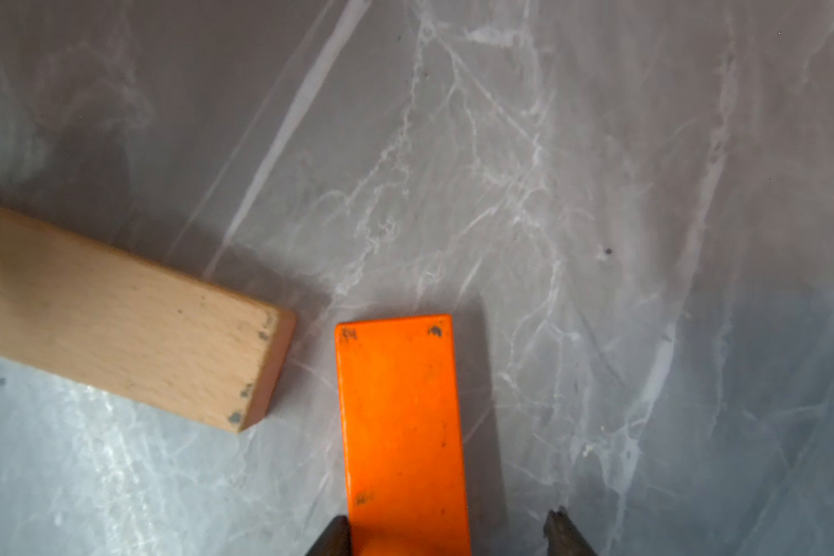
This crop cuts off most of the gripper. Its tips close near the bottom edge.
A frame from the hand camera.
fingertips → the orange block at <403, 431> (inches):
1
